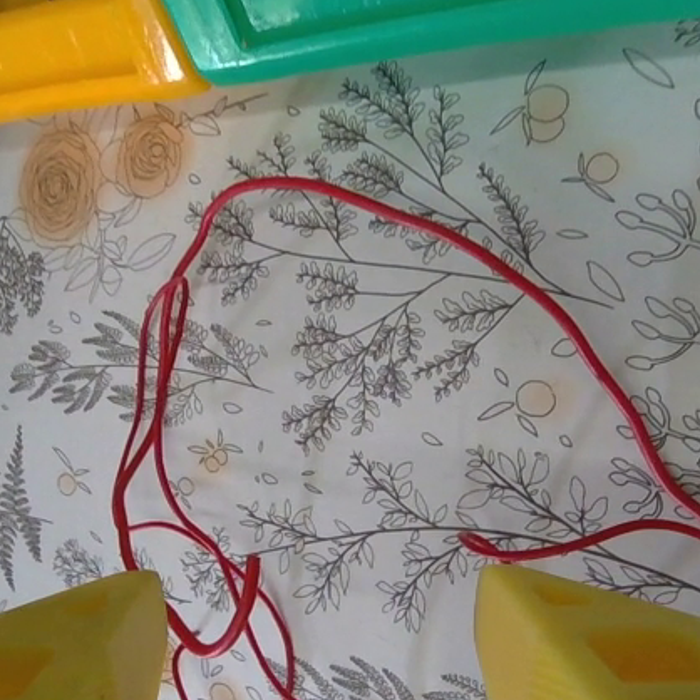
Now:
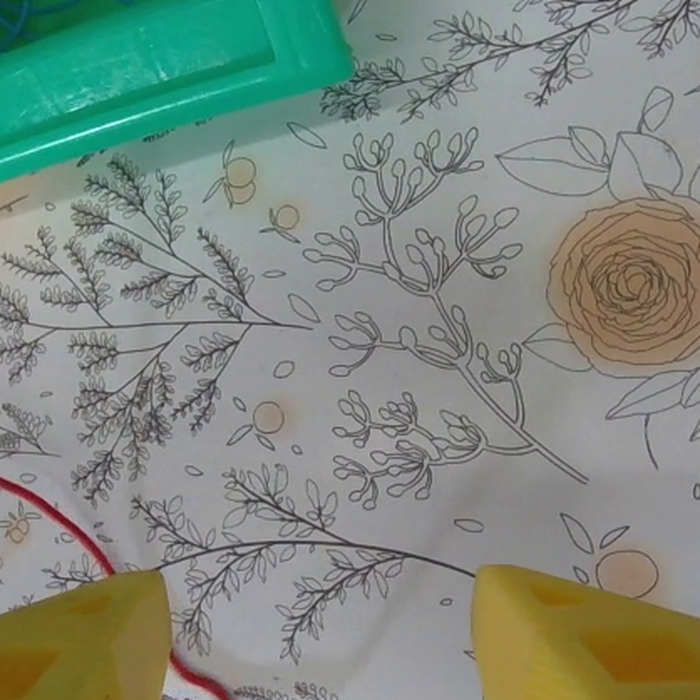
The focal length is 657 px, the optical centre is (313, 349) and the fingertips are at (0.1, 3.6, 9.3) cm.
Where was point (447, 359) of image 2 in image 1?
out of view
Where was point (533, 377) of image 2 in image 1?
out of view
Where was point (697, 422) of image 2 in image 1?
out of view
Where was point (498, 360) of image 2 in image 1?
out of view
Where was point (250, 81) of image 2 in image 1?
out of view
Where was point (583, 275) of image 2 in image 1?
out of view
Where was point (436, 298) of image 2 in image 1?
out of view
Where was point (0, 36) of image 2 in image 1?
out of view
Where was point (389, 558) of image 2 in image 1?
[662, 583]
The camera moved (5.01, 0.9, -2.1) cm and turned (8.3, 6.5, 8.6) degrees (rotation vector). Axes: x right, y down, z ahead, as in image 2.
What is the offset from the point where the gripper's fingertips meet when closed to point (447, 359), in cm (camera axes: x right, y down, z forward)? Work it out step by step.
Match in image 1: out of view, so can't triangulate
Depth ~ 16.2 cm
Right of the camera = (x - centre x) * depth / focal length = (447 - 313) * 16.2 / 657 = 3.3 cm
Down from the camera = (y - centre y) * depth / focal length = (359 - 349) * 16.2 / 657 = 0.2 cm
Offset = (right, down, depth) - fingertips = (3.3, 0.2, 16.2) - (0.1, 3.6, 9.3) = (3.2, -3.4, 6.9) cm
Between the fingers? no
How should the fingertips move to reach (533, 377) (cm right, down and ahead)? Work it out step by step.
Match in image 1: out of view, so can't triangulate
Depth ~ 15.4 cm
Right of the camera = (x - centre x) * depth / focal length = (533 - 313) * 15.4 / 657 = 5.2 cm
Down from the camera = (y - centre y) * depth / focal length = (377 - 349) * 15.4 / 657 = 0.7 cm
Offset = (right, down, depth) - fingertips = (5.2, 0.7, 15.4) - (0.1, 3.6, 9.3) = (5.1, -2.9, 6.1) cm
Between the fingers? no
